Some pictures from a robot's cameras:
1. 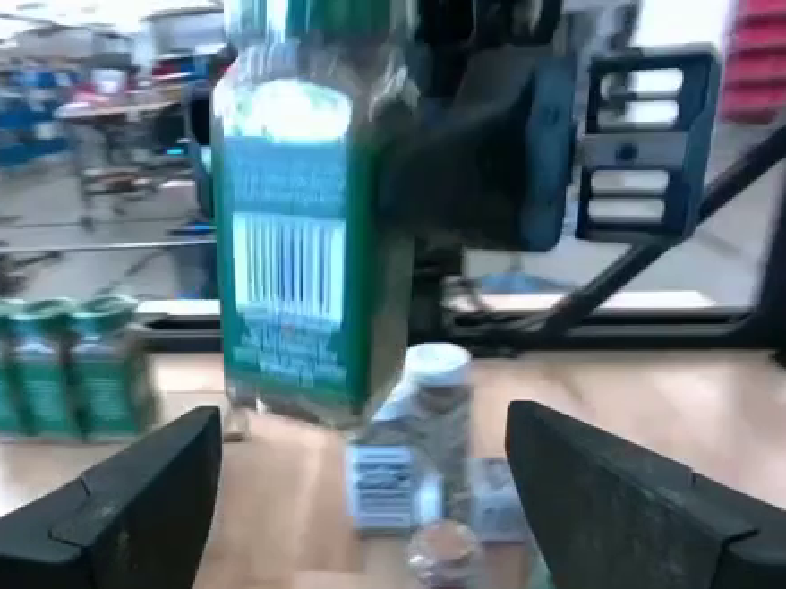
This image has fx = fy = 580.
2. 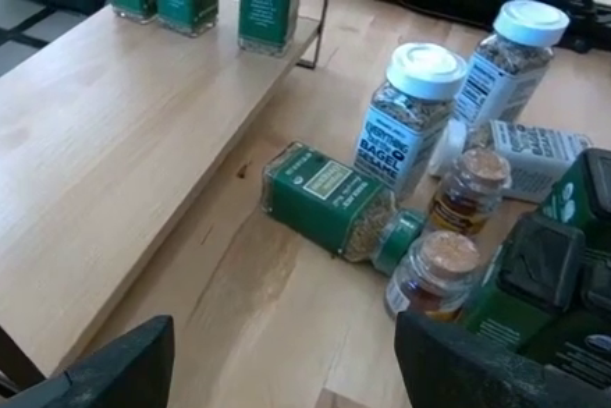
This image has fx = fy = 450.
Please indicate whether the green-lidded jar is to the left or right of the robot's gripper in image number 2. Right.
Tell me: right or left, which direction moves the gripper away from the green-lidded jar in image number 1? Right.
